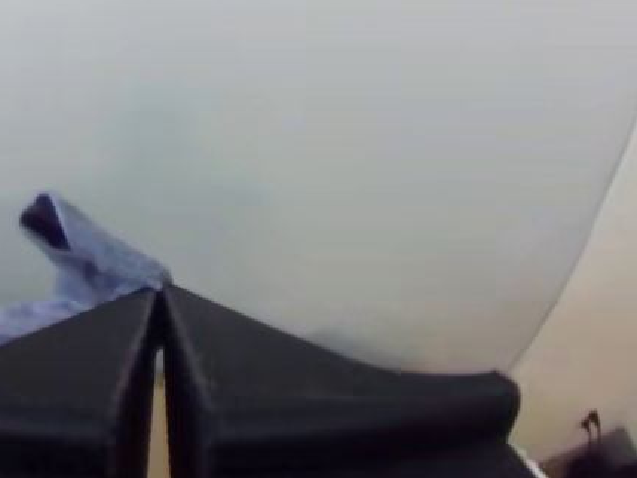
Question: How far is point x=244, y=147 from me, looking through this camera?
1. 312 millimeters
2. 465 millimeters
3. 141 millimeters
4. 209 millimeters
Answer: 2

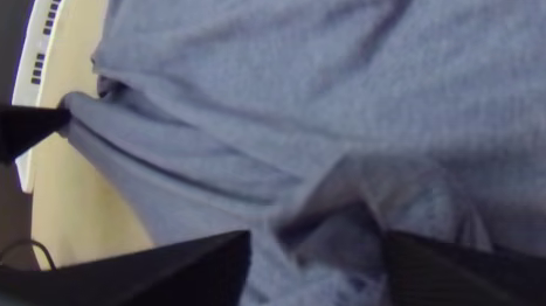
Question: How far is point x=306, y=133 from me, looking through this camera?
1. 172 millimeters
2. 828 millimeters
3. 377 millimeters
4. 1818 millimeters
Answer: 1

